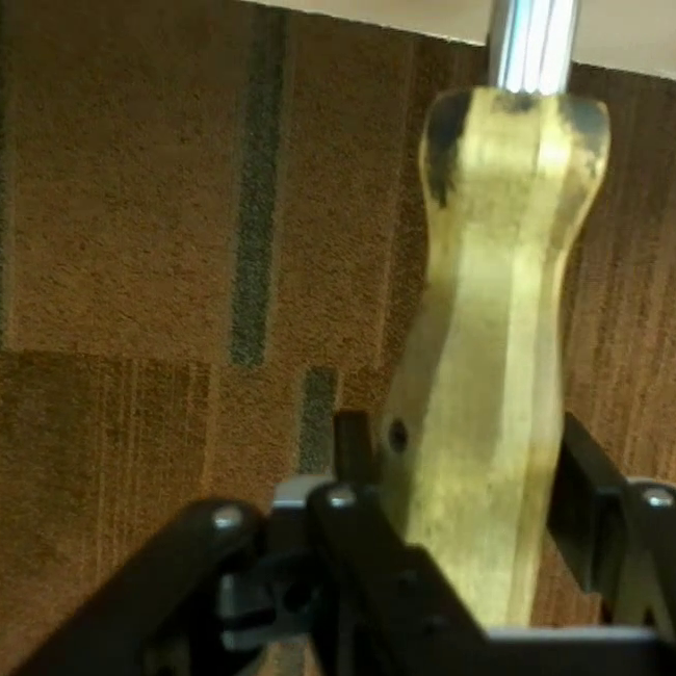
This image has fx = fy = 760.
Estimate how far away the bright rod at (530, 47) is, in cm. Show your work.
Real size ≈ 1.5 cm
Opposite edges: (489, 47), (572, 47)
Size in pixels = 572 - 489 = 83 px
Distance = focal length × real size / size in pixels = 760 × 1.5 / 83 = 13.7 cm
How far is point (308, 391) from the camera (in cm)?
100.4
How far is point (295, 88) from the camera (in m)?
0.932
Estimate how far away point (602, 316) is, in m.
1.027
